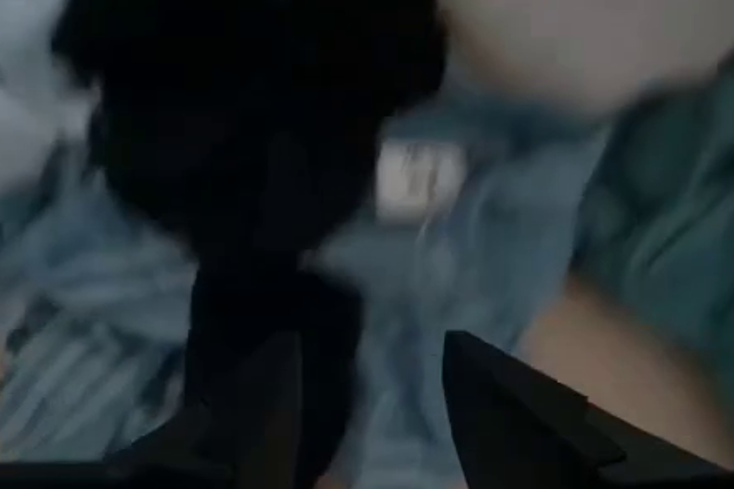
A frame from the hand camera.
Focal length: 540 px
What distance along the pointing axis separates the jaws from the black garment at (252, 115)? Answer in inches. 6.1
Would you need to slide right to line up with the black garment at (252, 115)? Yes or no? No.
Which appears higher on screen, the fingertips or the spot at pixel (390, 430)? The fingertips.
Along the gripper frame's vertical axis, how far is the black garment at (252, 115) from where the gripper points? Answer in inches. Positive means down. -1.2
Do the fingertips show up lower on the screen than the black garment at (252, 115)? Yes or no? Yes.
